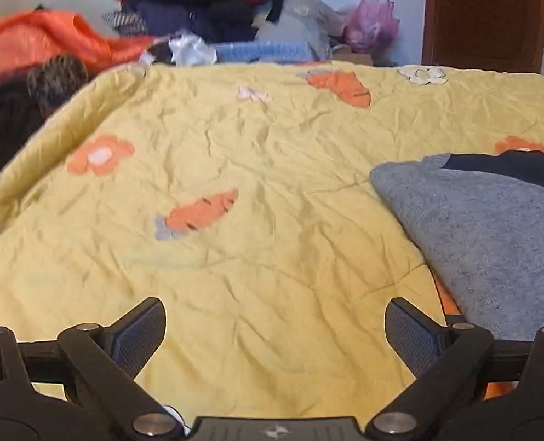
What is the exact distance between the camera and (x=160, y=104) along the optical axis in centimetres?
62.3

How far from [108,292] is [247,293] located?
117 millimetres

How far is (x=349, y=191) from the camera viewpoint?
429mm

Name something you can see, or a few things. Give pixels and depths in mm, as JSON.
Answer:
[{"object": "yellow bedspread", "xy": [258, 225], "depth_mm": 384}, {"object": "folded grey knit garment", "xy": [527, 241], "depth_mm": 291}]

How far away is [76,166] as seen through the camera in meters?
0.498

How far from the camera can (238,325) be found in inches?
11.37

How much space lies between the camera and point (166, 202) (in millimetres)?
423

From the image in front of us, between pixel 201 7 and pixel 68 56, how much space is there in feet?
3.159

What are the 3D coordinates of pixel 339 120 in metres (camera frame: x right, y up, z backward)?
(0.098, 0.144, -0.574)

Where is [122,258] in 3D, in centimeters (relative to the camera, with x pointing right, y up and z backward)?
(-13.4, -3.5, -35.2)

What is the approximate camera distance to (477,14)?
2.095 meters

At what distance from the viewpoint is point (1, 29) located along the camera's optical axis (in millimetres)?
775

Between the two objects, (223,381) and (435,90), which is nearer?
(223,381)

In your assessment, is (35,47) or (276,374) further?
(35,47)

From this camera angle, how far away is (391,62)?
236.6 centimetres

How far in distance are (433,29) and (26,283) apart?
8.301 feet

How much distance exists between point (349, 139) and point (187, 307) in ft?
1.083

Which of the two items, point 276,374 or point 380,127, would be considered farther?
point 380,127
